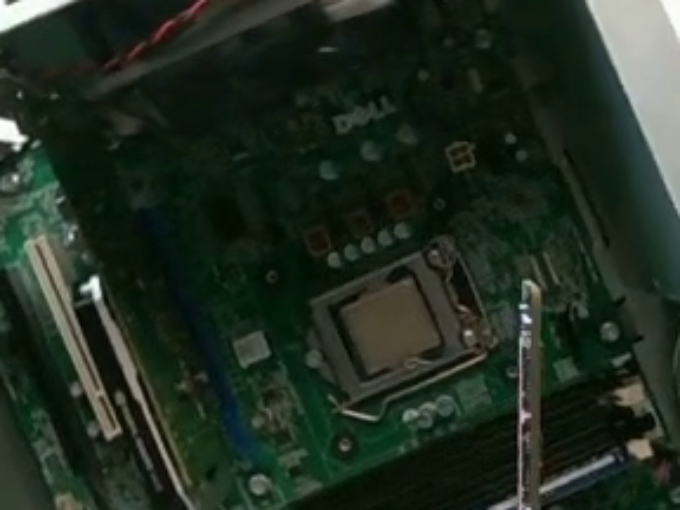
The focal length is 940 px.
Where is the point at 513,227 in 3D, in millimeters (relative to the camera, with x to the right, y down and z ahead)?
(72, -11, 380)

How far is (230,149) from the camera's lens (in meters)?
0.394

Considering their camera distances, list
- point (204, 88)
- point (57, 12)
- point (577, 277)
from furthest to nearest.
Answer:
point (577, 277), point (204, 88), point (57, 12)

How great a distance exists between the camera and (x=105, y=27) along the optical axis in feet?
0.835

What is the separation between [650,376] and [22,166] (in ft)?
0.902

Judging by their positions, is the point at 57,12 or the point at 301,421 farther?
the point at 301,421

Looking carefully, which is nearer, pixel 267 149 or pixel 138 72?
pixel 138 72

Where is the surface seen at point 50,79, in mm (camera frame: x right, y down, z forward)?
(-97, -60, 334)

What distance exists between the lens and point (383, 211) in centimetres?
38.6

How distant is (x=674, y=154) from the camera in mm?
235

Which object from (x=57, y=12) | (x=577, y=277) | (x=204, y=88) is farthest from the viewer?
(x=577, y=277)

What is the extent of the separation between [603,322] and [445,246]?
0.237 ft

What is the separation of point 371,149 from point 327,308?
6.6 centimetres

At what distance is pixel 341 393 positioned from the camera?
0.389m

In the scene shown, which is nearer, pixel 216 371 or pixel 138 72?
pixel 138 72

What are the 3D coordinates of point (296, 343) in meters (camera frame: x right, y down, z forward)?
(-0.017, 0.036, 0.392)

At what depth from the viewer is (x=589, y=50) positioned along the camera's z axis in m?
0.262

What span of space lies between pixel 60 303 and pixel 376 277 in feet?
0.413

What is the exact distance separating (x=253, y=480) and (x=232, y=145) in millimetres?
137

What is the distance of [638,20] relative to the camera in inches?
9.29

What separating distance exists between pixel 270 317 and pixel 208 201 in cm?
5.4

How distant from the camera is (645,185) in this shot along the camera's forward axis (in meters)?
0.261

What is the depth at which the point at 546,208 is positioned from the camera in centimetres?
37.9
